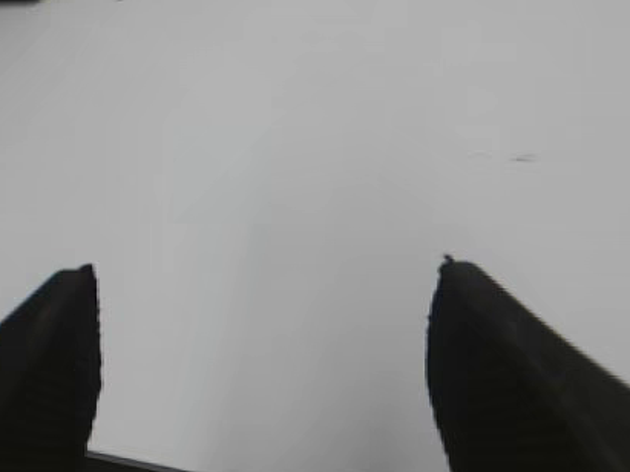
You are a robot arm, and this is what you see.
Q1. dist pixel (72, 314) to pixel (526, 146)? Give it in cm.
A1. 35.4 cm

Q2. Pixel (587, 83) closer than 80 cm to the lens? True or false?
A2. True

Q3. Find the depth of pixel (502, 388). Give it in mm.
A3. 94 mm

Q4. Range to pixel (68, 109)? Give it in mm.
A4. 403 mm

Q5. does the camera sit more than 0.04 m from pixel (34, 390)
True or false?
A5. True

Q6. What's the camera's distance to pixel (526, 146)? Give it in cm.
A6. 41.9 cm

